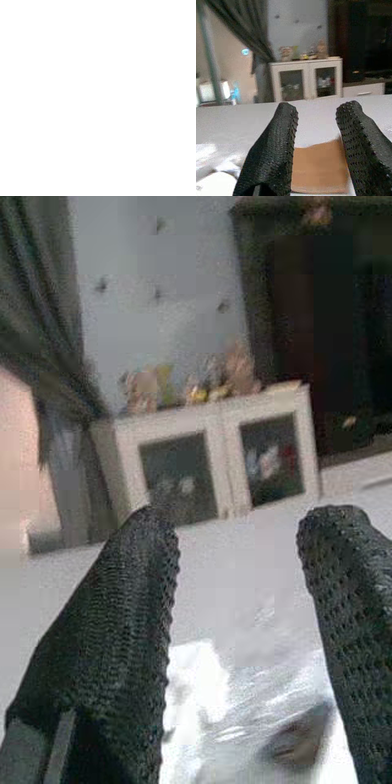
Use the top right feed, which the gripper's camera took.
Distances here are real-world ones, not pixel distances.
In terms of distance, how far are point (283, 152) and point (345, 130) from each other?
43 millimetres

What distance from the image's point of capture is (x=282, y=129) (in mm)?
70

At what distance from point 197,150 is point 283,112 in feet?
1.300

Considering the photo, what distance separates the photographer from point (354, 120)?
0.077 m

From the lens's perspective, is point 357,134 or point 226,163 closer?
point 357,134

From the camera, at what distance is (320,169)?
34.1cm

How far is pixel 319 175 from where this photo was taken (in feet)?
1.062

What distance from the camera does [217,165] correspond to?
0.312 meters

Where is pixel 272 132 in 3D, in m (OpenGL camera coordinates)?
(-0.009, -0.014, -0.068)

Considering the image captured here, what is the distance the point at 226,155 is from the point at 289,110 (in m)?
0.296

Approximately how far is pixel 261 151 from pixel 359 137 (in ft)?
0.135

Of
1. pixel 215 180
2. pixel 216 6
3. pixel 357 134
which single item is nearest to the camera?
pixel 357 134

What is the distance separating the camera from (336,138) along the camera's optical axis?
450mm

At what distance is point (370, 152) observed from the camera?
6.0 cm

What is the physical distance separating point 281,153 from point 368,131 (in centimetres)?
3.7

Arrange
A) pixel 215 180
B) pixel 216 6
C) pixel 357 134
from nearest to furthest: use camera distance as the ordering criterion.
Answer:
pixel 357 134, pixel 215 180, pixel 216 6

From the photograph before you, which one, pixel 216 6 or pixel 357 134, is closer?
pixel 357 134

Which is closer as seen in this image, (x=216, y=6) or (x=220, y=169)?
(x=220, y=169)

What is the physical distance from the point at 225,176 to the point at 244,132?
26.3 centimetres

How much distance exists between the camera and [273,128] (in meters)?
0.071

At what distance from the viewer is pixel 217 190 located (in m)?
0.260

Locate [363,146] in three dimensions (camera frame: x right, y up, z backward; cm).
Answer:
(2.8, -2.0, -6.5)

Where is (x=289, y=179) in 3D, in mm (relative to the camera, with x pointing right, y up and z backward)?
(-2, -33, -65)
